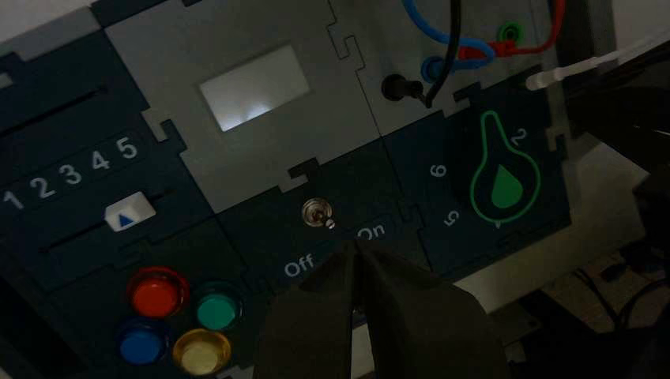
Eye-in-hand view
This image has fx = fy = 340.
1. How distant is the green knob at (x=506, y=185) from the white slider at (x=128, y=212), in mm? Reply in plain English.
As the crow flies, the white slider at (x=128, y=212) to the green knob at (x=506, y=185) is 187 mm.
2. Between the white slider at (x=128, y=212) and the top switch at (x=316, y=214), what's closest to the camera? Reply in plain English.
Of the two, the white slider at (x=128, y=212) and the top switch at (x=316, y=214), the one nearest the camera is the white slider.
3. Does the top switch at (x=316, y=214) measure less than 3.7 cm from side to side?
yep
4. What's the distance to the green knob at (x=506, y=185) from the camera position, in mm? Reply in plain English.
Measured from the camera, the green knob at (x=506, y=185) is 178 mm away.
